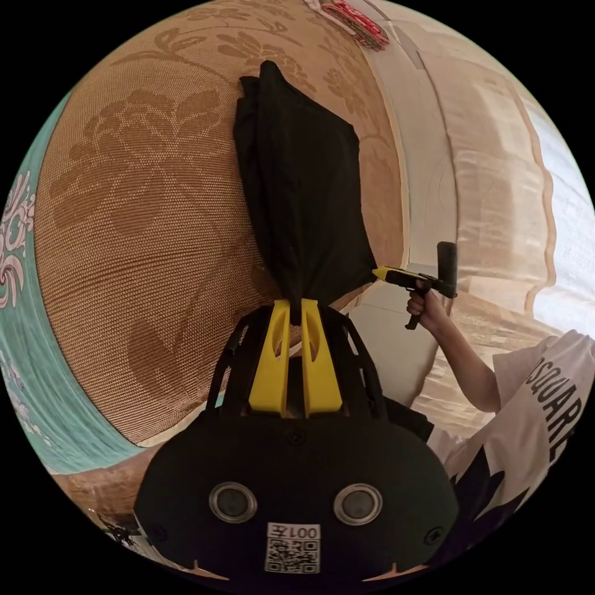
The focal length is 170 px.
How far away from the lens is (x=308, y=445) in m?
0.044

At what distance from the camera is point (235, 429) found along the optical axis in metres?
0.047
